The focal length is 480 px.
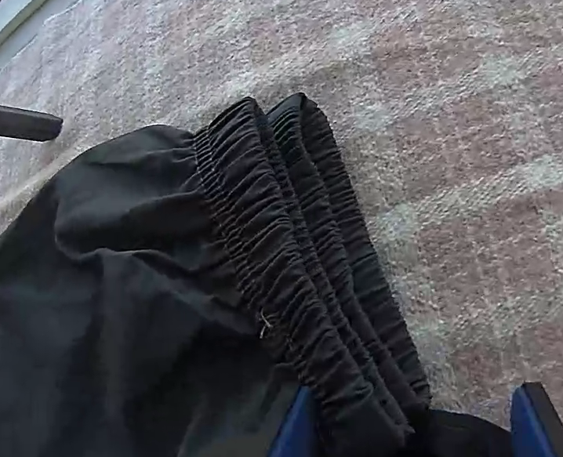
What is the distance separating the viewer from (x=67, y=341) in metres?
0.197

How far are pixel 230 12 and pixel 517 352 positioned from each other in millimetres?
193

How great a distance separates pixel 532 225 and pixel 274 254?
7.9 cm

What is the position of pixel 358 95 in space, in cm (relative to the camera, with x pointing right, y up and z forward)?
(2.7, 4.9, 17.1)

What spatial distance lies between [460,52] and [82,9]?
26.1 centimetres

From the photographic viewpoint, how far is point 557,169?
0.431 feet

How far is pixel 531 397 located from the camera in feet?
0.302

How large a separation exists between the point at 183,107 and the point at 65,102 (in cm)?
10.5

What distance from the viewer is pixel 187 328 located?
16.3cm

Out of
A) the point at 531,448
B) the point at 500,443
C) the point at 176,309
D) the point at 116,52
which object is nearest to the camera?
the point at 531,448

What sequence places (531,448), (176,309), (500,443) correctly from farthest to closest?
(176,309), (500,443), (531,448)

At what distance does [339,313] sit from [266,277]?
2.5cm

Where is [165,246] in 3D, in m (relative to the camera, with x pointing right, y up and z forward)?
(-0.043, -0.006, 0.176)

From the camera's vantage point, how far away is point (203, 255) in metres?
0.166

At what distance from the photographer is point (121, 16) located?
0.866 feet

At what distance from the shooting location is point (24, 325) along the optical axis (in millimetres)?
216

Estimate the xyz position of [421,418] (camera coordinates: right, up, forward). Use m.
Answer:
(0.039, -0.055, 0.127)

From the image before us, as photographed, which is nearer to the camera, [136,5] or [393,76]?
[393,76]

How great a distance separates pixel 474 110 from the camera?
149 millimetres

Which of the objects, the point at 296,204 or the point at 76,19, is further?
the point at 76,19

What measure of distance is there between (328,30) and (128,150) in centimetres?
9.6

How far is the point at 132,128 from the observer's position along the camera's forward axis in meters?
0.226

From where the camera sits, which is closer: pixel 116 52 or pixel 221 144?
pixel 221 144
